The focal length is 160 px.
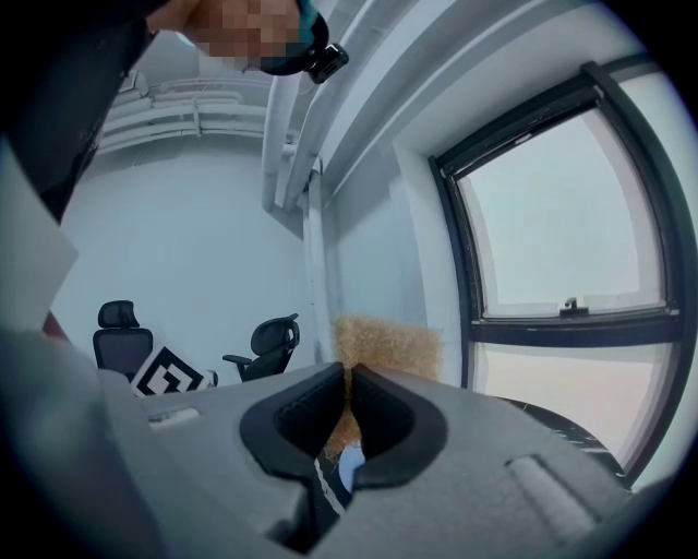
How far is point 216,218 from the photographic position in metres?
1.165

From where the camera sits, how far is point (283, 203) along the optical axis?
139.6cm

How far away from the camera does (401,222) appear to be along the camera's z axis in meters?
0.623

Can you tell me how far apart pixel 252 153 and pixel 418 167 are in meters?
1.754

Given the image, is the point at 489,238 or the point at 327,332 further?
the point at 327,332

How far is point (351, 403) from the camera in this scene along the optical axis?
0.324 feet

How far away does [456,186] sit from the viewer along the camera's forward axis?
671mm

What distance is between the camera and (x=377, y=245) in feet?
2.657

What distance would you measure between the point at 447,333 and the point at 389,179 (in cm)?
70.6

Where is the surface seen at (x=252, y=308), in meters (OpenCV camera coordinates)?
(-0.810, 0.233, 1.226)

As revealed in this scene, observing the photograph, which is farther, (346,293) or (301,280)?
(301,280)

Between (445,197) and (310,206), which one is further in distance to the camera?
(310,206)

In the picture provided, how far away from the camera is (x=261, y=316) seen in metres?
1.249

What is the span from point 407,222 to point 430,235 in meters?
0.113

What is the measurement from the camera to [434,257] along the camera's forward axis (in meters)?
0.610

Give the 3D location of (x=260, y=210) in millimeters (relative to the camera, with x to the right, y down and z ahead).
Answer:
(-847, -653, 1353)

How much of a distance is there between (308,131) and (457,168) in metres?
0.777

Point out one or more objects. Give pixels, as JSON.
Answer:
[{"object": "sponge", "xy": [388, 340]}]
